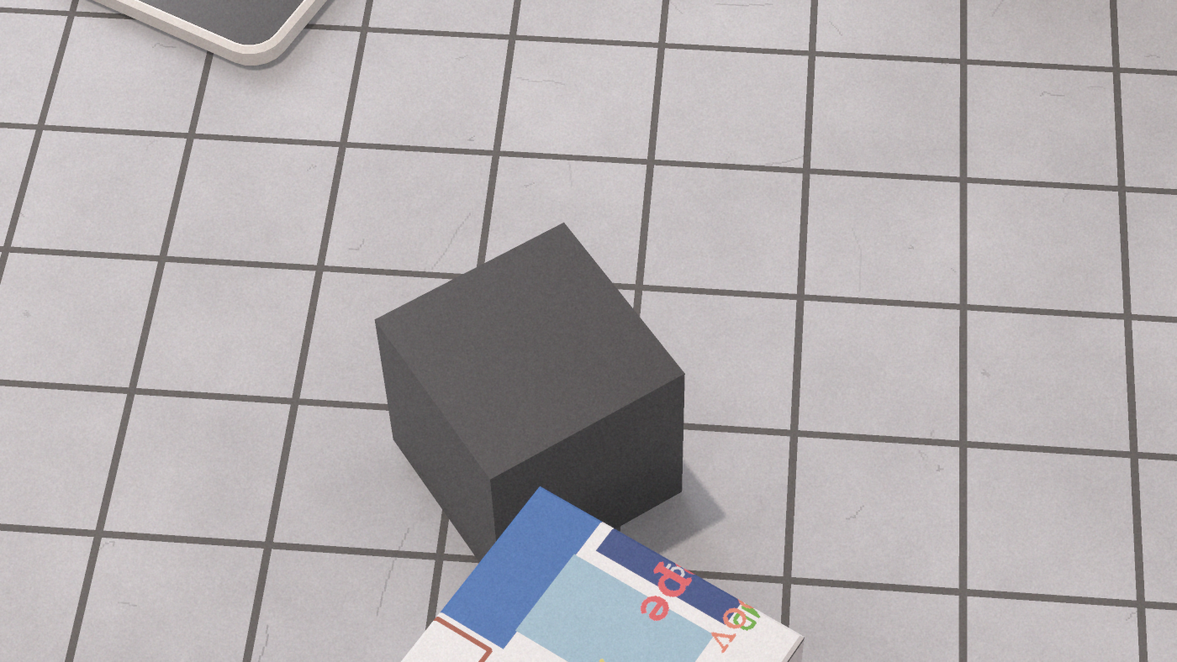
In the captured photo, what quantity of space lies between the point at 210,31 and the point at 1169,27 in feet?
0.90

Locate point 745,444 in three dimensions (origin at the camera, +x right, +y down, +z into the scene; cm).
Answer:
(4.0, 2.9, 62.7)

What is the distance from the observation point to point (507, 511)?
0.57 meters

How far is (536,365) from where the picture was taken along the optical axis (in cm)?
57.8

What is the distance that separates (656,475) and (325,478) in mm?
85

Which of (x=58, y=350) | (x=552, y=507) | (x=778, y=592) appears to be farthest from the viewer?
(x=58, y=350)

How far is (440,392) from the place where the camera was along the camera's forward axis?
57.4 cm

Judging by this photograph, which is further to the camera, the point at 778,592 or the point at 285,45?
the point at 285,45

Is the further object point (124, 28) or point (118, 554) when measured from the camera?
point (124, 28)

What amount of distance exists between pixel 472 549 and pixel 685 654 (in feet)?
0.35

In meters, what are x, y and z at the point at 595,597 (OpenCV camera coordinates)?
(0.002, 0.057, 0.525)

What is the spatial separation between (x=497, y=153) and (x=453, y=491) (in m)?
0.12

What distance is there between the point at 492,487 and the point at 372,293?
0.360 feet

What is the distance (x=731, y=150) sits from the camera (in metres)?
0.68

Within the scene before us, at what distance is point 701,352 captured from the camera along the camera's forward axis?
0.64 m

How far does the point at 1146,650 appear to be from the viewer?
1.941 ft

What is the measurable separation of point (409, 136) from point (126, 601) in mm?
159

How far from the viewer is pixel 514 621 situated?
20.54 inches

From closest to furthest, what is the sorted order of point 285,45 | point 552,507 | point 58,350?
point 552,507 < point 58,350 < point 285,45

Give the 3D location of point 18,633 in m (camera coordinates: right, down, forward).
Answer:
(-0.139, 0.074, 0.600)

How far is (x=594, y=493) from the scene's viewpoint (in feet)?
1.95

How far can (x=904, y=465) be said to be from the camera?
0.62 metres

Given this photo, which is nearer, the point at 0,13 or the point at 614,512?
the point at 614,512
